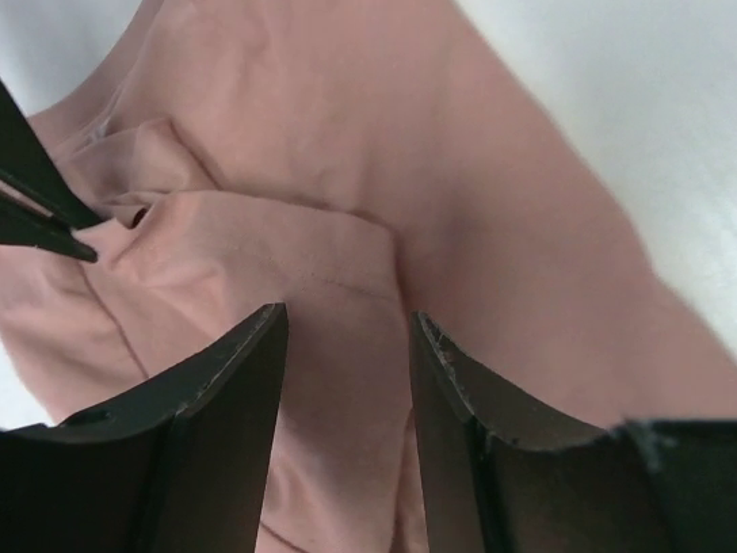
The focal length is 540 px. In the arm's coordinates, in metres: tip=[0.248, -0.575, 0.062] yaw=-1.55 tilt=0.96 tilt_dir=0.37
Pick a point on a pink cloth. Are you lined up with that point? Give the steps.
Pink cloth: pixel (333, 153)
Where the gripper would land if lowered straight down: (383, 313)
Error right in the picture ≈ -0.024 m
Error up in the picture ≈ 0.055 m
Picture right, in the arm's axes = (cos(yaw), sin(yaw)) = (cos(-1.55), sin(-1.55)) = (0.021, -1.000)
Picture up, in the arm's axes = (-sin(yaw), cos(yaw)) = (1.000, 0.021)
Move = error right * picture right + error up * picture up = -0.024 * (0.021, -1.000) + 0.055 * (1.000, 0.021) = (0.054, 0.025) m
New position = tip + move = (0.248, -0.575) + (0.054, 0.025) = (0.302, -0.550) m
Length of the move = sqrt(0.054^2 + 0.025^2) = 0.060 m
Lined up (within 0.02 m)? 0.060 >= 0.02, so no
